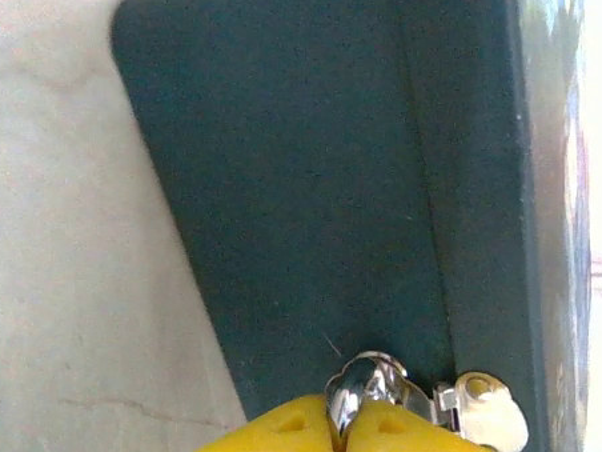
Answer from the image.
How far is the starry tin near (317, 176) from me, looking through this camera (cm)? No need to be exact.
roughly 9 centimetres
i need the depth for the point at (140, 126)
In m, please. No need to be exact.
roughly 0.11 metres
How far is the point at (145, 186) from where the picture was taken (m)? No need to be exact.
roughly 0.11 metres
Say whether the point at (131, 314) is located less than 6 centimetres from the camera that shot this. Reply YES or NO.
NO
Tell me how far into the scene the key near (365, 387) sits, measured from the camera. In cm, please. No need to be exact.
roughly 9 centimetres
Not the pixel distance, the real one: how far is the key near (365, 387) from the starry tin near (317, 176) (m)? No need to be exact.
roughly 0.04 metres
